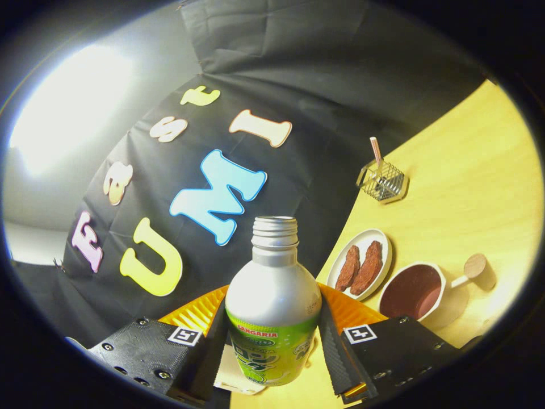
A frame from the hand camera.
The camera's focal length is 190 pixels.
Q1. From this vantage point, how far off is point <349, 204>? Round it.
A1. 27 in

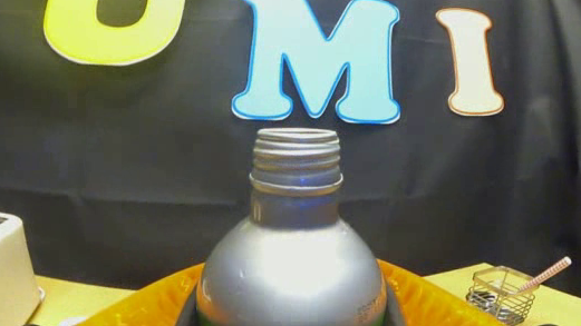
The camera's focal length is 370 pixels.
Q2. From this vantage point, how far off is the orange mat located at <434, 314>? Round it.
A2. 4 in

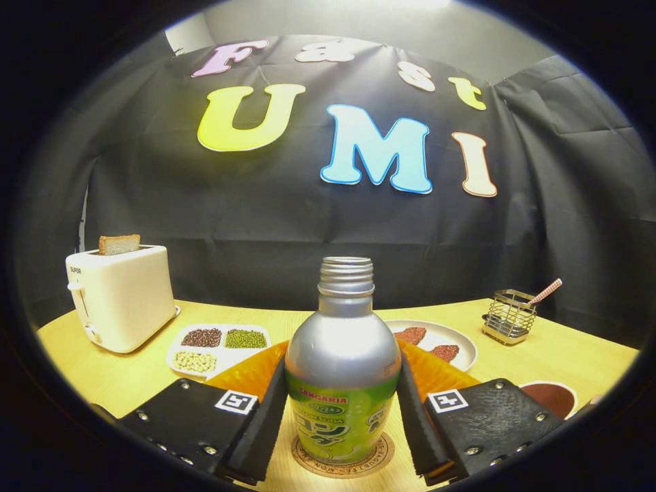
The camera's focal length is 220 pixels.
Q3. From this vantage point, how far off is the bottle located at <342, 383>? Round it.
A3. 3 in

